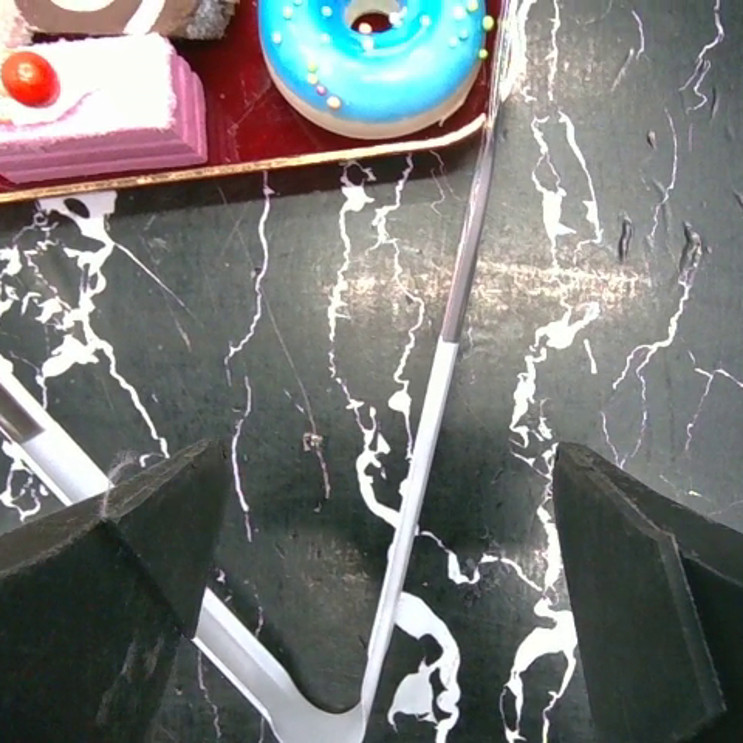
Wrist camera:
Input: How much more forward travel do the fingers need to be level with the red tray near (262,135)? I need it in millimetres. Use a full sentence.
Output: The gripper's remaining advance to be level with the red tray near (262,135) is 120 mm.
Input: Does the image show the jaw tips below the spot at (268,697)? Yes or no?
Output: No.
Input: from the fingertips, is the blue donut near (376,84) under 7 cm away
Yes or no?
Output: no
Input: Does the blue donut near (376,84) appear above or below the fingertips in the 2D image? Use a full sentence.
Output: The blue donut near (376,84) appears above the fingertips in the 2D image.
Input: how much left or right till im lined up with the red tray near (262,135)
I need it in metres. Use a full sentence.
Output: The left-right offset of the red tray near (262,135) with respect to the end effector is 0.042 m to the left.
